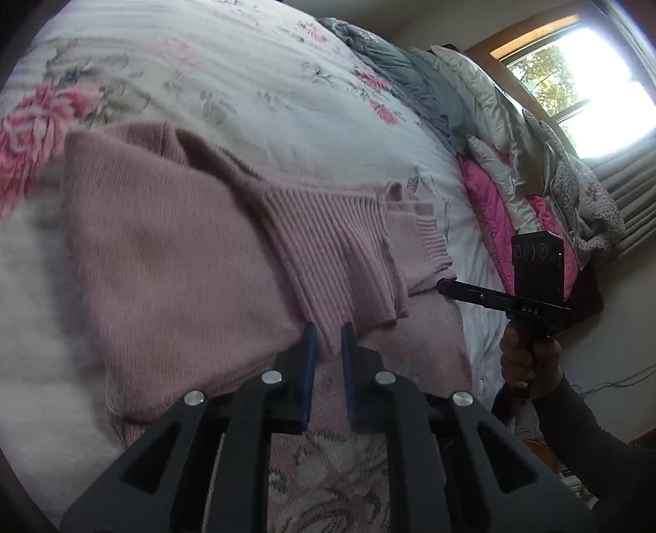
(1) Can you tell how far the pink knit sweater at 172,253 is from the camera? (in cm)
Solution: The pink knit sweater at 172,253 appears at a camera distance of 12.8cm.
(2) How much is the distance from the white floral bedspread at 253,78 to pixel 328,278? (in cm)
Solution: Measured in 3D, the distance from the white floral bedspread at 253,78 to pixel 328,278 is 26.8cm.
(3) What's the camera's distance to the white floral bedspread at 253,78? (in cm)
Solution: The distance from the camera to the white floral bedspread at 253,78 is 24.2cm.
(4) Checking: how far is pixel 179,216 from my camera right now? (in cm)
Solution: Looking through the camera, pixel 179,216 is about 13.6cm away.
